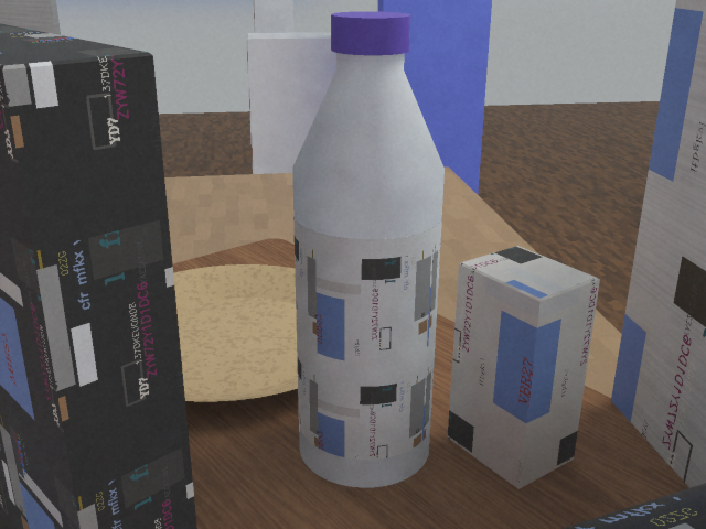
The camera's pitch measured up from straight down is 67°.
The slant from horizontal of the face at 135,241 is 90°.
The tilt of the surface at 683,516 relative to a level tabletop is 15°.
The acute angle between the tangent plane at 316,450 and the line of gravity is 1°.
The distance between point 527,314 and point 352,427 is 9 cm.
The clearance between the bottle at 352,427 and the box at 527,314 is 1 cm.
